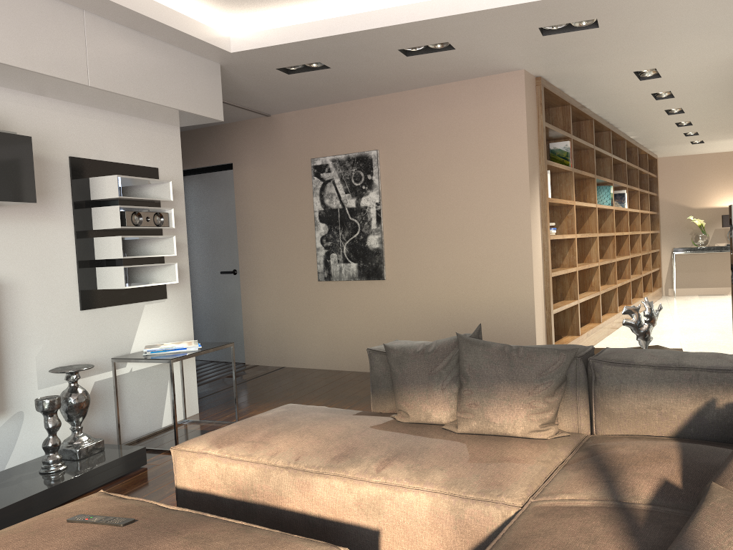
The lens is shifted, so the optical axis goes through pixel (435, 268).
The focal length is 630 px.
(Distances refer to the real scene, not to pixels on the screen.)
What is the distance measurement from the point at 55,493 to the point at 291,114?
4.03 metres

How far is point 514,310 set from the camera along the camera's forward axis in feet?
16.9

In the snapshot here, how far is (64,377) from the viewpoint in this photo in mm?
3597

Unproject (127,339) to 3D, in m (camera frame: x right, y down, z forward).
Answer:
(-1.98, 0.45, 4.04)

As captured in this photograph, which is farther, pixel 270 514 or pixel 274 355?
pixel 274 355

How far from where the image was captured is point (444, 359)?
262cm

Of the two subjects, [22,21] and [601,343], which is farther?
[601,343]

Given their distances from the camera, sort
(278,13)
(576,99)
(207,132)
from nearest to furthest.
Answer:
(278,13) → (576,99) → (207,132)

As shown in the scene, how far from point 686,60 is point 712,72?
0.58 meters

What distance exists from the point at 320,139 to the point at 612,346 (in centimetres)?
360

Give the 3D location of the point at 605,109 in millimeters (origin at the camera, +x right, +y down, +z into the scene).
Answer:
(1812, -1703, 6727)

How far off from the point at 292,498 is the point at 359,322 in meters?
3.60

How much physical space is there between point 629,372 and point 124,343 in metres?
3.17

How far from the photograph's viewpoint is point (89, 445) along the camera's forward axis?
3.40m

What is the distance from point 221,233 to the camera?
668cm

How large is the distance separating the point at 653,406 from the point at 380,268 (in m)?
3.63

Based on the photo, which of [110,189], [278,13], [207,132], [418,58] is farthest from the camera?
[207,132]

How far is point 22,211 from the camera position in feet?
11.1

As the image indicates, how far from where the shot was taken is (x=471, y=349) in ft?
8.20

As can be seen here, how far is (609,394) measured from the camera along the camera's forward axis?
2.44m

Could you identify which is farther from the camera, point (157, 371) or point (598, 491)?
point (157, 371)

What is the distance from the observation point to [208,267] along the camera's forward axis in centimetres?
680

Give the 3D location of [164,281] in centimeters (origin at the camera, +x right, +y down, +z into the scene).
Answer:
(-181, 9, 421)
